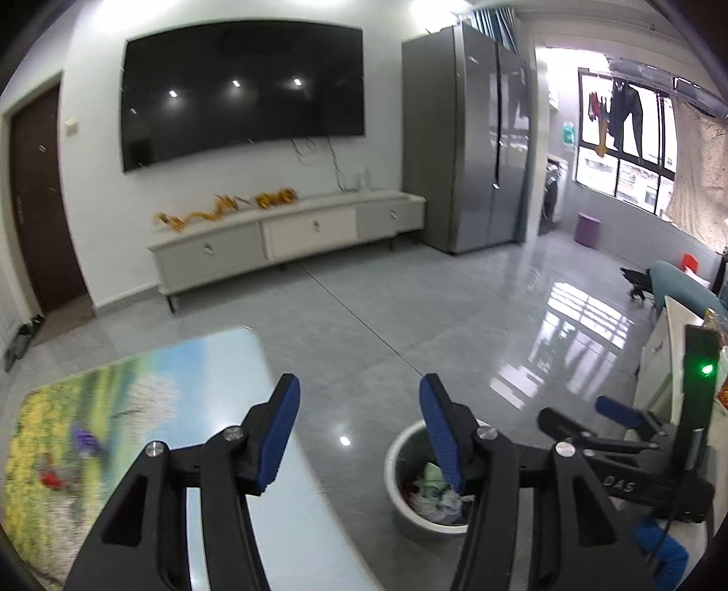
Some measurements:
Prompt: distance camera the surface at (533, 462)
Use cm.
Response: 6.6

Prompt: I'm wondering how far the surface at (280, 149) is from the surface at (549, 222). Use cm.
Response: 297.9

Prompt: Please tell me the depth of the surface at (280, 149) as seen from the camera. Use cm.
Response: 149.3

